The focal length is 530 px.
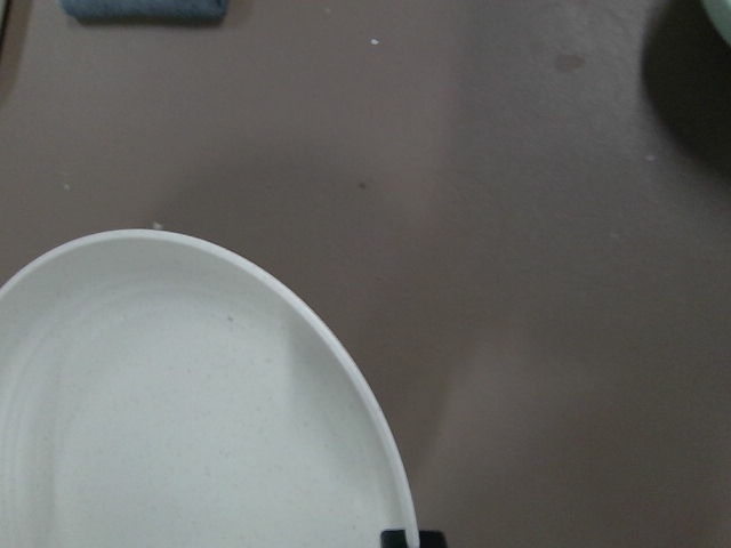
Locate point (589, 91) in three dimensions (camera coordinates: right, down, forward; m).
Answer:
(0.101, -0.082, 0.240)

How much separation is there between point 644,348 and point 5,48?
1.440 ft

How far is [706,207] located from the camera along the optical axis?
0.22 meters

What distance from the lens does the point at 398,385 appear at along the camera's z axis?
25.9cm

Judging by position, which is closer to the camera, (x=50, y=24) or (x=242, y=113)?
(x=242, y=113)

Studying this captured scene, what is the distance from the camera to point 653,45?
9.15 inches

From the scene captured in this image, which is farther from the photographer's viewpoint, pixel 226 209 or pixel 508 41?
pixel 226 209

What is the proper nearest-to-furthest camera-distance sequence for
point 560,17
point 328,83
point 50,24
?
point 560,17 → point 328,83 → point 50,24

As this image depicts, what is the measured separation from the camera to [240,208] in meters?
0.29

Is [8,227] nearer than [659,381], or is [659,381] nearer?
[659,381]

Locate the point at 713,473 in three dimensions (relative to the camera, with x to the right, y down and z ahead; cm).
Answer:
(14.1, 8.2, 21.4)

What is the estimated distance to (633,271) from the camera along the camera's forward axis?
229 millimetres

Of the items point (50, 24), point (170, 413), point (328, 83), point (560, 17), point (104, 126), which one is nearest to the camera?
point (170, 413)

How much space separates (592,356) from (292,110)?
0.644 feet

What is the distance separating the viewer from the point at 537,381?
23.9 centimetres

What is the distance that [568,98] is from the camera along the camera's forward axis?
0.24 m

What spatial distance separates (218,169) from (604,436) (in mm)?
240

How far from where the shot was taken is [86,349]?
0.702 feet

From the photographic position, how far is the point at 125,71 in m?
0.33

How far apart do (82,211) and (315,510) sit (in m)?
0.25

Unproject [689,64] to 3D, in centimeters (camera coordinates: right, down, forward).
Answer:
(13.9, -9.0, 22.8)

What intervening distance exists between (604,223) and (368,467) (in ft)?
0.48
